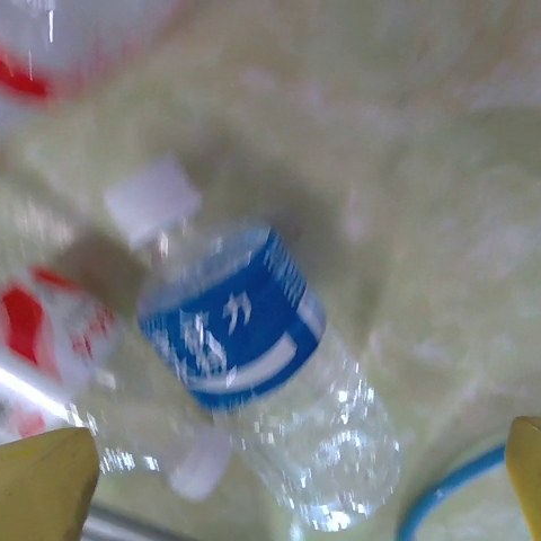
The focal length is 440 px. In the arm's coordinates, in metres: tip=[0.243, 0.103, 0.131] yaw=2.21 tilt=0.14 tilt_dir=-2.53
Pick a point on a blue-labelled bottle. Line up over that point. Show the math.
Blue-labelled bottle: pixel (233, 333)
Going straight down, the gripper lands at: (297, 318)
Error right in the image ≈ -0.021 m
Error up in the image ≈ 0.000 m
Image right, in the arm's axes = (cos(yaw), sin(yaw)) = (cos(2.21), sin(2.21)) = (-0.597, 0.803)
Image up, in the arm's axes = (-sin(yaw), cos(yaw)) = (-0.803, -0.597)
Move = error right · image right + error up · image up = -0.021 · (-0.597, 0.803) + 0.000 · (-0.803, -0.597) = (0.013, -0.017) m
Target = tip + move = (0.243, 0.103) + (0.013, -0.017) = (0.256, 0.086) m
Distance to move = √(0.013² + (-0.017)²) = 0.021 m
Lined up before the move (within 0.02 m)? 0.021 ≥ 0.02, so no
